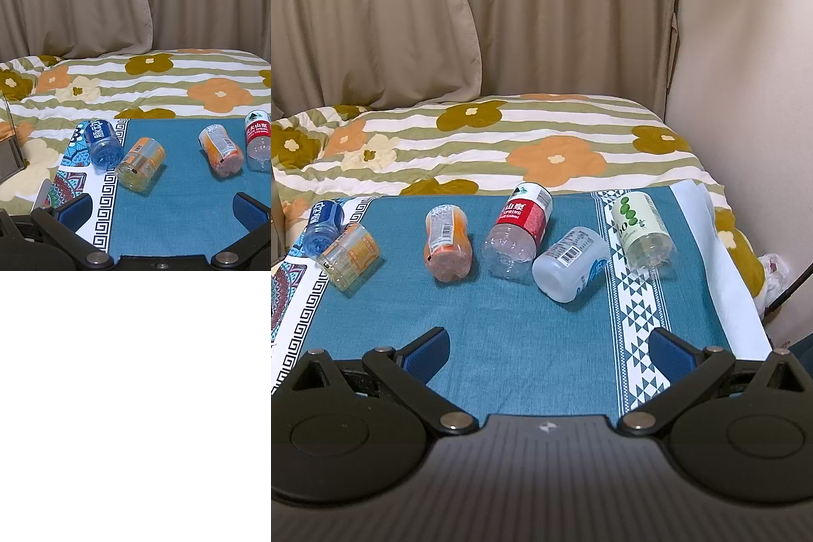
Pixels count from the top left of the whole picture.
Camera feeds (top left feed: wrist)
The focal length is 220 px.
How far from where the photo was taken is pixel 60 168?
1.388 feet

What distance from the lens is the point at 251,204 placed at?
0.347ft

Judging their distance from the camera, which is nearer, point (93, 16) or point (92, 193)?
point (92, 193)

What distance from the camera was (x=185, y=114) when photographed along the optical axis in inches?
32.16

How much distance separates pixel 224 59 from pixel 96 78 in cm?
73.7

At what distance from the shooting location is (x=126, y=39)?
134.8cm

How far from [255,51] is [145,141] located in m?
1.460

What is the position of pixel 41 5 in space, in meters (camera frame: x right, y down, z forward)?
(-0.671, -0.888, 1.206)

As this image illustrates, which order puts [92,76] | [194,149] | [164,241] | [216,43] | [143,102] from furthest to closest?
[216,43]
[92,76]
[143,102]
[194,149]
[164,241]

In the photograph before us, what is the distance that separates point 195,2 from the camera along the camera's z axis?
121.9 cm

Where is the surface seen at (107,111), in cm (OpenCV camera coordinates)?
(-11.5, -9.7, 90.4)

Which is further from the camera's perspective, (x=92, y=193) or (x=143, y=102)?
(x=143, y=102)

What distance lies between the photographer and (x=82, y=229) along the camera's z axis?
322mm

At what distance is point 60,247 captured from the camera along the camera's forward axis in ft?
0.222

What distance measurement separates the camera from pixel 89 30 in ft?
4.380

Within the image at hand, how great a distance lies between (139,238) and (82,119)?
2.152 ft

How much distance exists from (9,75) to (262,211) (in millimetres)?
1397
